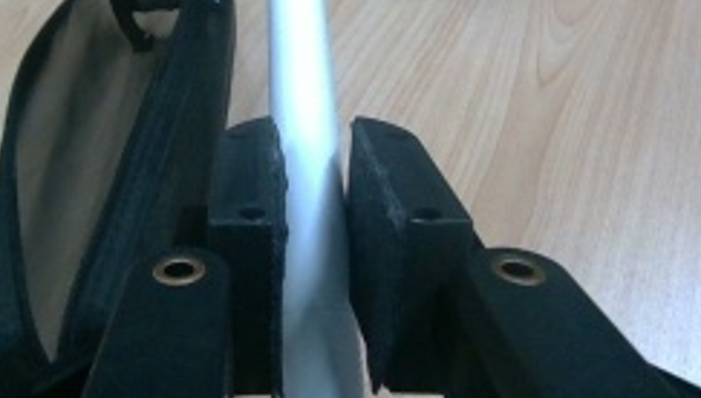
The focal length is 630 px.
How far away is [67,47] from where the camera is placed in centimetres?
25.4

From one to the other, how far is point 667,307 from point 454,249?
0.199 m

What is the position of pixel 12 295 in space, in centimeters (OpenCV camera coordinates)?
(-9.8, 2.9, 17.2)

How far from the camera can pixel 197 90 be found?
8.39 inches

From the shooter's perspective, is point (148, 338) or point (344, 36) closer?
point (148, 338)

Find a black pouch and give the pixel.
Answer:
(119, 122)

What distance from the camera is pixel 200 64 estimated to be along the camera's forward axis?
218 mm

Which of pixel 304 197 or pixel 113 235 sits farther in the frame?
pixel 113 235

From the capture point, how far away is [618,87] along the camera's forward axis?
30.7 cm

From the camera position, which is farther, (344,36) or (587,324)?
(344,36)

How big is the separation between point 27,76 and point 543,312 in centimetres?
20.1

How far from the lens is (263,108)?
29.7 centimetres

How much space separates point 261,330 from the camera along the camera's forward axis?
0.080 metres

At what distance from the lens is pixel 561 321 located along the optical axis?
0.069 metres

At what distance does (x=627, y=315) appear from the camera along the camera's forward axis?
245 millimetres

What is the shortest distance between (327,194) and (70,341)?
10.7 centimetres

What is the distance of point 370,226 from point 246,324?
0.072 ft

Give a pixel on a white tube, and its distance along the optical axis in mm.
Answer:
(301,79), 119 mm

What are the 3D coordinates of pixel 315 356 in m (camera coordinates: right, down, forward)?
(-0.005, 0.022, 0.091)
